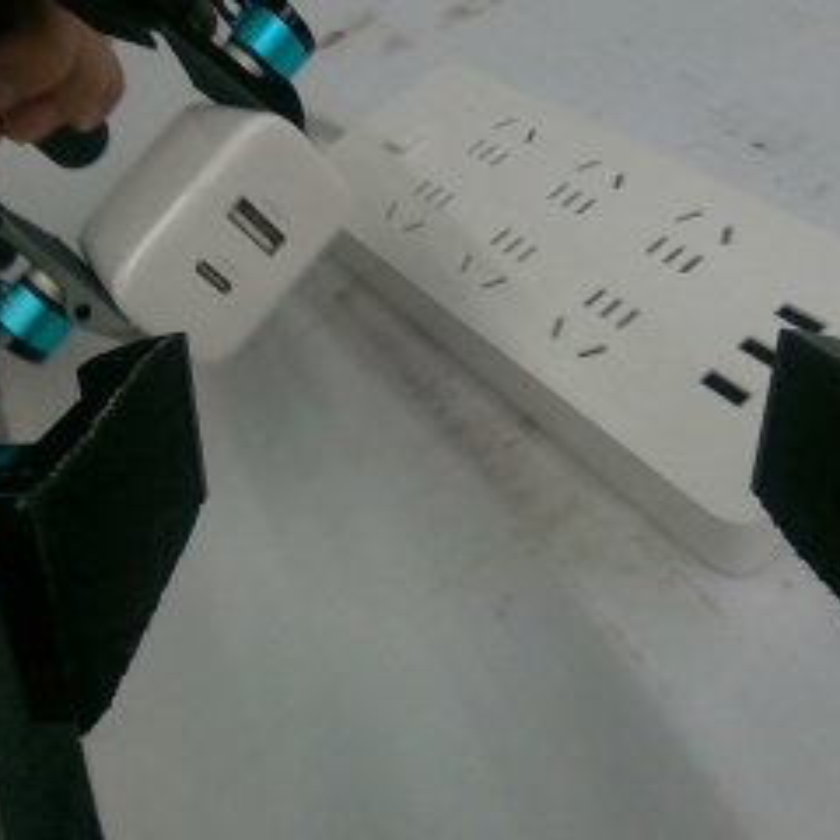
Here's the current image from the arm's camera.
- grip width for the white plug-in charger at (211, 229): 5 centimeters
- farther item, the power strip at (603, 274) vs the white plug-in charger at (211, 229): The power strip
